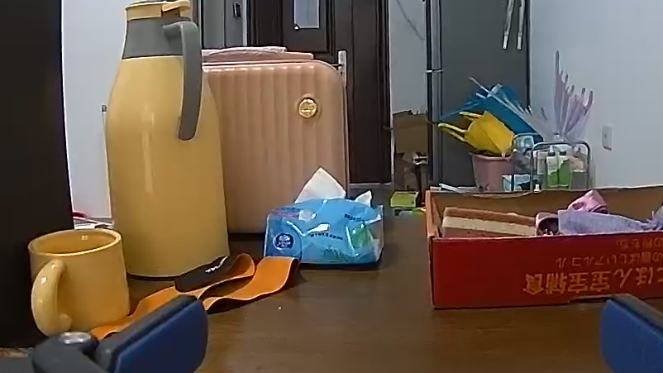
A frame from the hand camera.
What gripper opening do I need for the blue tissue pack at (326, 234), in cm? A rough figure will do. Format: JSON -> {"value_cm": 8}
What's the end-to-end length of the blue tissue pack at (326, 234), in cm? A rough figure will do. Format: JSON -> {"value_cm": 13}
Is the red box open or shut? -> The red box is open at the top.
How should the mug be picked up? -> By its handle, keeping it level
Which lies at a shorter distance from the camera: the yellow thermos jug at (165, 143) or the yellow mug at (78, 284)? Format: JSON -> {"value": "yellow mug"}
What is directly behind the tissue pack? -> It is a pink ribbed suitcase.
